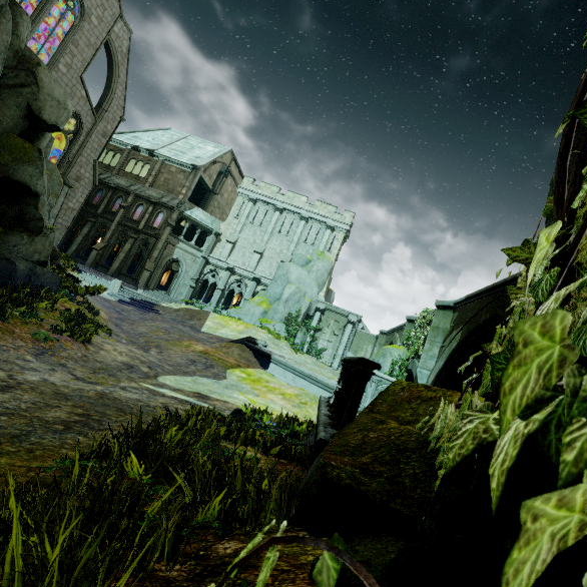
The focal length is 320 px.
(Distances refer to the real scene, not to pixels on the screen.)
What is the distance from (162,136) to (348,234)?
86.1 feet

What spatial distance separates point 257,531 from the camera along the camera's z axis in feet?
6.76

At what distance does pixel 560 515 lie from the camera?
1.56ft

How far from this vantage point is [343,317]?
33410 mm

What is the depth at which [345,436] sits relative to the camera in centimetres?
287

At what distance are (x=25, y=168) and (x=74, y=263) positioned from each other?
17762 millimetres

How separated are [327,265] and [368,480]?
107 feet

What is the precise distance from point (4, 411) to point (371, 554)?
14.3 feet

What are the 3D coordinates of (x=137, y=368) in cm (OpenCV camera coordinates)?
(-424, 202, 896)

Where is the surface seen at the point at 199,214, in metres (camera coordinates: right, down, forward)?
(-10.38, -8.82, 35.89)

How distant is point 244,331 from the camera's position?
27018mm

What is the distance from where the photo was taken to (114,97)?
2829 cm

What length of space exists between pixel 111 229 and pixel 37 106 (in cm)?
2627

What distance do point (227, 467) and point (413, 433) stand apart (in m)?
1.65

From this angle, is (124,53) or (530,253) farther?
(124,53)

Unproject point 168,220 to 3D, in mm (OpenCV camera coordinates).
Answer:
(-12691, -7476, 33038)

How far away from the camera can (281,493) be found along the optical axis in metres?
2.24

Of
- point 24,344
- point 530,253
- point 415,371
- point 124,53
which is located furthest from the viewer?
point 124,53

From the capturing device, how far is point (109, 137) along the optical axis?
1154 inches

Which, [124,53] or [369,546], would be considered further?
[124,53]

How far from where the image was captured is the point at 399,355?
16871mm

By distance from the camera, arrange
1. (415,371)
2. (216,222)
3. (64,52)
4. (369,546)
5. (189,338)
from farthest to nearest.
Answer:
(216,222) > (64,52) > (189,338) > (415,371) > (369,546)

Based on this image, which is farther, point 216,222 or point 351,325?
point 216,222
